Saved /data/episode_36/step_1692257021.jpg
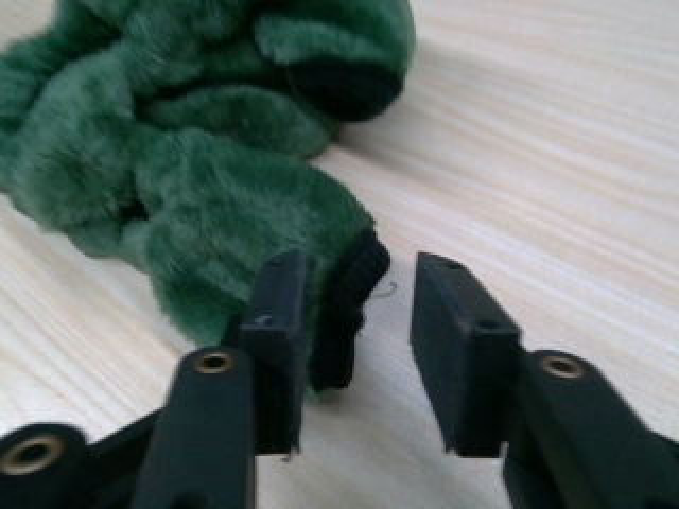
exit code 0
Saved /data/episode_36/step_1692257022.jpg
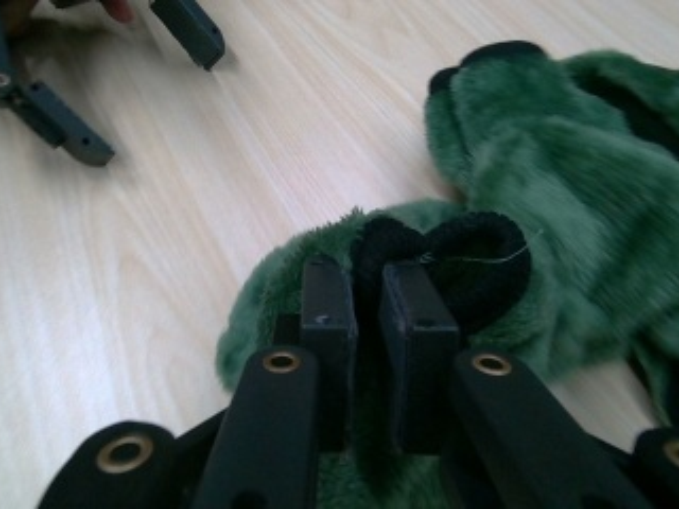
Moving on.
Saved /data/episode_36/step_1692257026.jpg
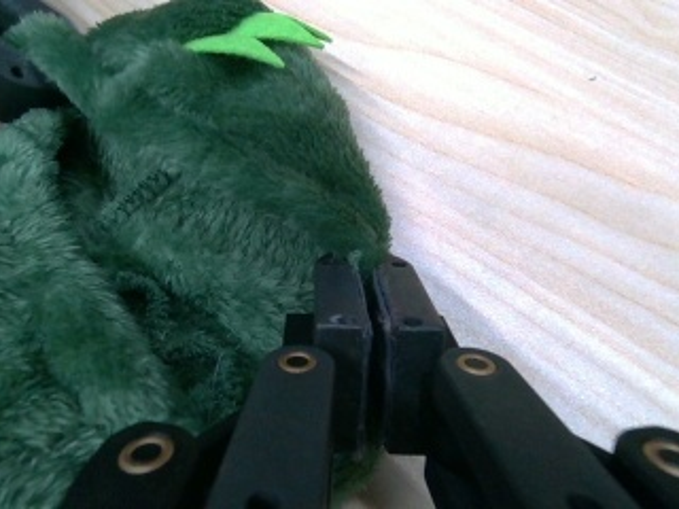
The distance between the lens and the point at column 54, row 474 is 6.4 centimetres.
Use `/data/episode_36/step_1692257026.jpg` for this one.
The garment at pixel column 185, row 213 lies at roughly 8.9 centimetres from the camera.
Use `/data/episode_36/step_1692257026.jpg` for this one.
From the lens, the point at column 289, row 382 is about 6.2 centimetres away.
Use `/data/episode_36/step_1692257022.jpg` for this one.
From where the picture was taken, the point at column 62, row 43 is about 25.7 centimetres away.
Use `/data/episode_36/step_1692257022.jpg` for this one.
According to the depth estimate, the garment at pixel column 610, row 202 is 12.7 centimetres from the camera.
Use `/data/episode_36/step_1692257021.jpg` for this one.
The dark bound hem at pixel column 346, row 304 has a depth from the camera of 11.0 centimetres.
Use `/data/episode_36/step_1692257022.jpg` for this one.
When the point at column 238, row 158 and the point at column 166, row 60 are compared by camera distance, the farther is the point at column 166, row 60.
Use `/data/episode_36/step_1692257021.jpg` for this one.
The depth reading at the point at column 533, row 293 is 16.0 centimetres.
